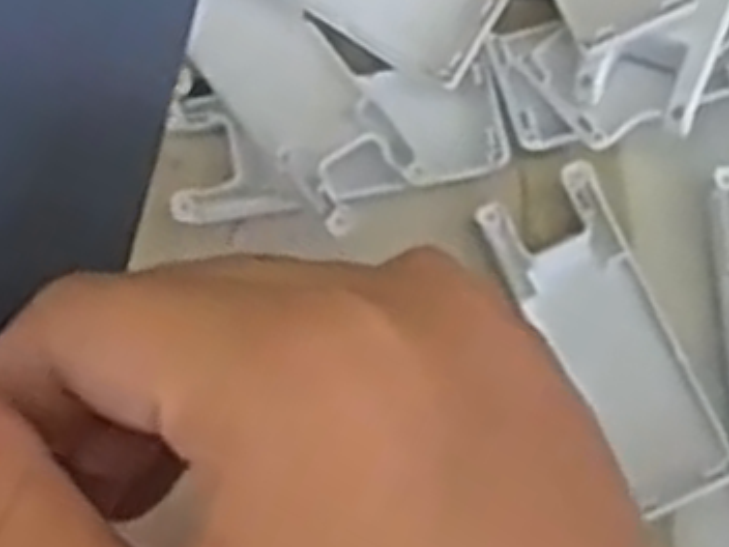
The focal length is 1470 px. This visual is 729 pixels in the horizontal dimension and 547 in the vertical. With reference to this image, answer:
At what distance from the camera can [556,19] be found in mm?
467

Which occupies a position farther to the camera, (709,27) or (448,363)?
(709,27)

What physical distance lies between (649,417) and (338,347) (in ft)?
0.88

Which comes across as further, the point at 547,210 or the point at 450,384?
the point at 547,210

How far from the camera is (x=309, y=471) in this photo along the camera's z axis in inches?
7.34

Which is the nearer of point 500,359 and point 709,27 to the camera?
point 500,359

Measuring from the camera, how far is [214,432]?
0.19 meters

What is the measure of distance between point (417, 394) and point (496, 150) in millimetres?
275

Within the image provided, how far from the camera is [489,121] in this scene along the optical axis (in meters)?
0.46

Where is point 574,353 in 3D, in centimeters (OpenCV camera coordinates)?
(6.4, 2.4, 44.8)

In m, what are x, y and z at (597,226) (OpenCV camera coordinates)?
(0.072, -0.015, 0.457)

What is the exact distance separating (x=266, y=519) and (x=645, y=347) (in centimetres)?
27.5

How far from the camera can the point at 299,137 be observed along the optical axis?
451 mm

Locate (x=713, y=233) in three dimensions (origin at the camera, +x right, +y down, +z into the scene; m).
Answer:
(0.109, -0.013, 0.459)

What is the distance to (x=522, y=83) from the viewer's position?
45.8cm

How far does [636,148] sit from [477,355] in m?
0.28

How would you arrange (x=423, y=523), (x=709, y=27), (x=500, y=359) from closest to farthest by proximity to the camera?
1. (x=423, y=523)
2. (x=500, y=359)
3. (x=709, y=27)

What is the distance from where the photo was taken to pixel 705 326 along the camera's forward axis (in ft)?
1.51

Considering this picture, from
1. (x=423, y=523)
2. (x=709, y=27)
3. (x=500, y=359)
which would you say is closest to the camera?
(x=423, y=523)

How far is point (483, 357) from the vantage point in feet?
0.68

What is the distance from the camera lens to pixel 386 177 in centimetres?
45.8

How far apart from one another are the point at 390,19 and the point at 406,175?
53mm

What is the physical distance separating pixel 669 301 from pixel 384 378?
287 mm
